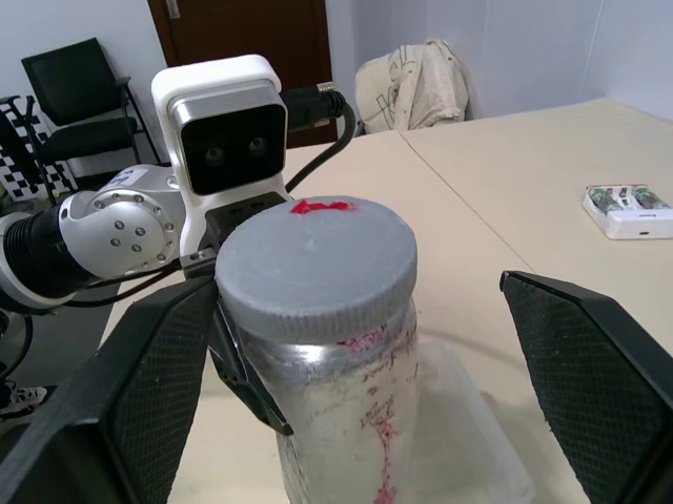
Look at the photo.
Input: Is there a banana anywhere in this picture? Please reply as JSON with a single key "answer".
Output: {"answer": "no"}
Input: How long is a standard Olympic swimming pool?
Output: A standard Olympic swimming pool is 50 metres long.
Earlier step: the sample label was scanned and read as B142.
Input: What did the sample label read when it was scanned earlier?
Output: B142
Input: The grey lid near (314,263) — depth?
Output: 3.7 in
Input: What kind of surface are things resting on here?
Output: A pale cream tabletop
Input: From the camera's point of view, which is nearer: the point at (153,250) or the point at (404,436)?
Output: the point at (404,436)
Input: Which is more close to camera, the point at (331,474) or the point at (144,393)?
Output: the point at (144,393)
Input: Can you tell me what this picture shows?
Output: A robot arm with a white camera head is at a clear, red-smeared container with a grey cap on a pale table, with dark gripper fingers at the edges of the view.
